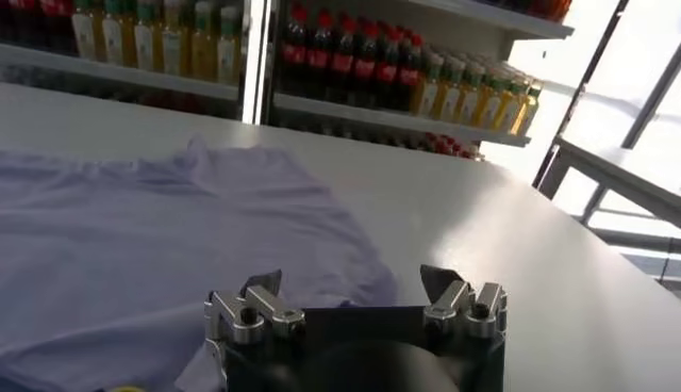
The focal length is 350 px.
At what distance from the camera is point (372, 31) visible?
1.033 metres

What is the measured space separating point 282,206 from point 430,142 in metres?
1.097

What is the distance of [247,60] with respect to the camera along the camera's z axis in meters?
0.888

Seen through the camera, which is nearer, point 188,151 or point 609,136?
point 188,151

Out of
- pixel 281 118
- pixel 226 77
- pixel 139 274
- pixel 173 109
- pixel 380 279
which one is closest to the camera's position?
pixel 139 274

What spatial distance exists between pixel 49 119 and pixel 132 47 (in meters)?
0.676

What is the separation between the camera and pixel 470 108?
1146mm

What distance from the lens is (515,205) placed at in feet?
1.642

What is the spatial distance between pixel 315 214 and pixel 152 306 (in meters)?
0.175

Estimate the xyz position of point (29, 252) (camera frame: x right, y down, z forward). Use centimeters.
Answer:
(-21.3, 3.5, 23.6)

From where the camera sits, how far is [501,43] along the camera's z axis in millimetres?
1420

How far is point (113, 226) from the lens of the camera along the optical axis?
0.913 feet

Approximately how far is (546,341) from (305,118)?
1.151 metres

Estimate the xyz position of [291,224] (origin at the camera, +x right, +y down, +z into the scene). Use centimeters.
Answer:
(-5.1, 2.3, 33.5)

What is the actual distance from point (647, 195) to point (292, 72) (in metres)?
0.944

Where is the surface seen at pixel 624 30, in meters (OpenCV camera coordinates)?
(1.354, -0.823, 1.698)

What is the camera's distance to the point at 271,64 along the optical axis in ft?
3.080

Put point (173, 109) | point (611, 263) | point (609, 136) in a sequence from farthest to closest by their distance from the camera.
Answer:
point (609, 136) > point (173, 109) > point (611, 263)

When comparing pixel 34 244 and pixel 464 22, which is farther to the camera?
pixel 464 22

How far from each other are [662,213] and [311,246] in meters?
0.834

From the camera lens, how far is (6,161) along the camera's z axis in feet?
1.061

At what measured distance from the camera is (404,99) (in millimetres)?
1127

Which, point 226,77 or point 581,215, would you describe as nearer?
point 226,77
